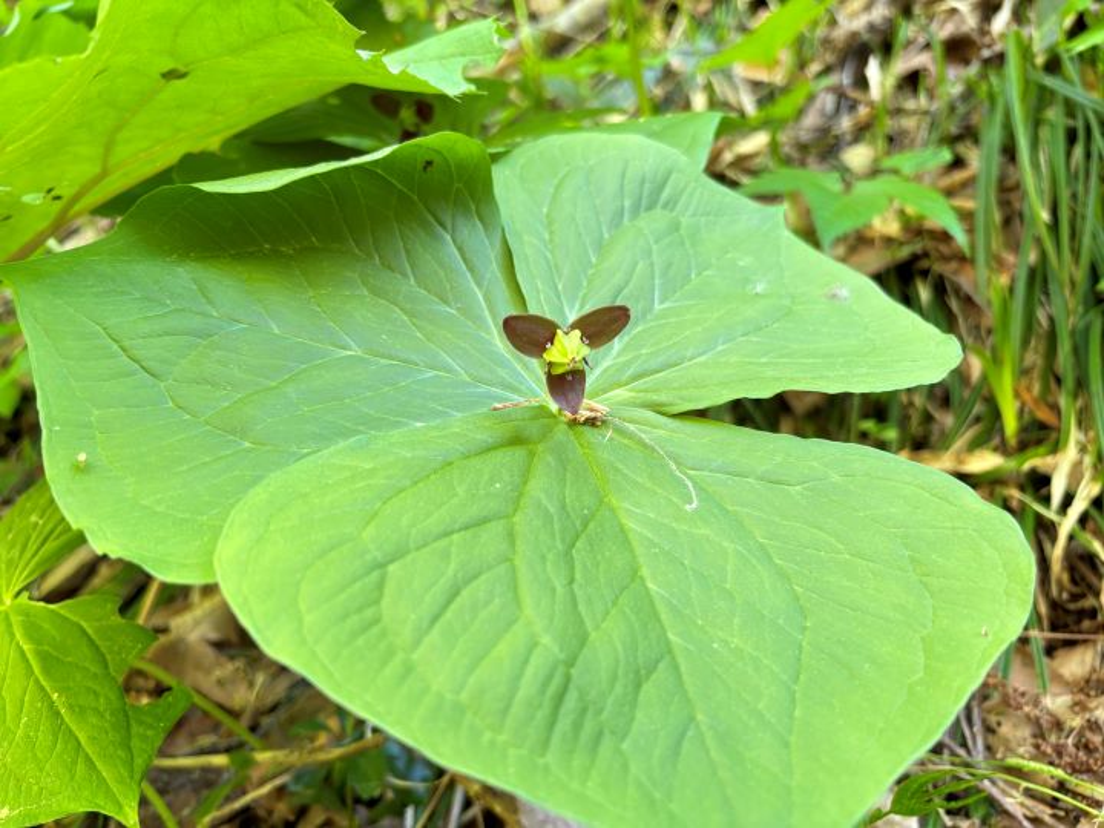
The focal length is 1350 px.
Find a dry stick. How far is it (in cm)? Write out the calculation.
Pixel: (276, 755)
Edges: (154, 764), (381, 745)
Size in pixels = √((381 - 154)² + (764 - 745)²) = 228 px
Real size ≈ 6.7 cm
Distance from the camera = focal length · real size / size in pixels = 1350 · 6.7 / 228 = 39.7 cm
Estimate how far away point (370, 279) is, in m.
0.315
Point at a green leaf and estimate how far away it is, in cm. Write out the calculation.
Pixel: (264, 342)
Edges: (43, 443), (499, 223)
Size in pixels = √((499 - 43)² + (443 - 223)²) = 506 px
Real size ≈ 11.0 cm
Distance from the camera = focal length · real size / size in pixels = 1350 · 11.0 / 506 = 29.3 cm
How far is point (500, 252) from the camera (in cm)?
34.1
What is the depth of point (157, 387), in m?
0.279
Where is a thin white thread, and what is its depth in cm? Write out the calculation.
Pixel: (666, 459)
Edges: (612, 416), (696, 508)
Size in pixels = √((696 - 612)² + (508 - 416)²) = 125 px
Real size ≈ 2.6 cm
Distance from the camera = focal length · real size / size in pixels = 1350 · 2.6 / 125 = 28.1 cm
